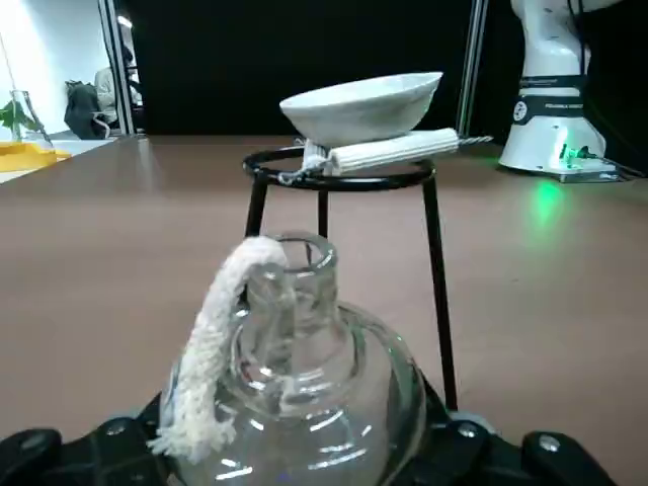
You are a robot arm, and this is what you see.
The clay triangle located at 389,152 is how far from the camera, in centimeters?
14.9 centimeters.
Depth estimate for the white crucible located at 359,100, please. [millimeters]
137 millimeters.
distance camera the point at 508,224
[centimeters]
49.6 centimeters.
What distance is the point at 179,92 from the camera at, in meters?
1.239 meters.
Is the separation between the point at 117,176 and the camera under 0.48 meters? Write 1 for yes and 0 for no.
0
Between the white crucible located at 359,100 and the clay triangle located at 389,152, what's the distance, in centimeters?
2.3 centimeters.
